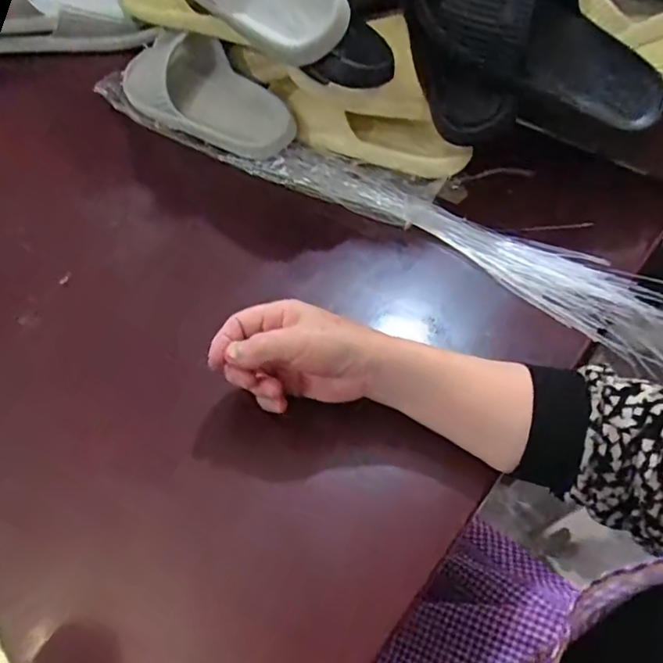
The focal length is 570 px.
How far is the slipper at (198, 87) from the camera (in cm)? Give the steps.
Opposite edges: (134, 56), (293, 140)
True size across the line of sight ≈ 21.2 cm
Size in the image = √((293 - 134)² + (140 - 56)²) = 180 px
Distance = focal length · true size / size in the image = 570 · 21.2 / 180 = 67.1 cm
